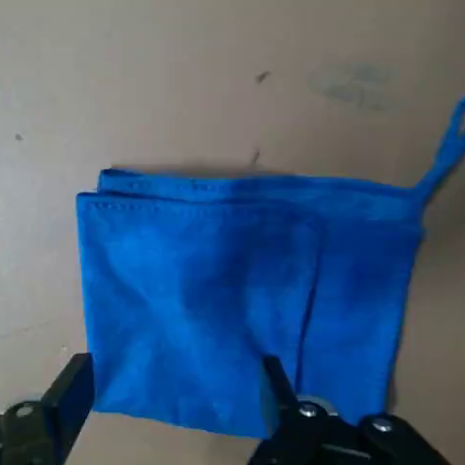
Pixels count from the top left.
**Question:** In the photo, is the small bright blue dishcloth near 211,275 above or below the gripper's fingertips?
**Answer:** above

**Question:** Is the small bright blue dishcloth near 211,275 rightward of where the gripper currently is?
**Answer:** yep

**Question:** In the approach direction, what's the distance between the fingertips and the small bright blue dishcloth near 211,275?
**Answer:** 1.3 inches

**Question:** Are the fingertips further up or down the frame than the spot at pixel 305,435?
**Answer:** up

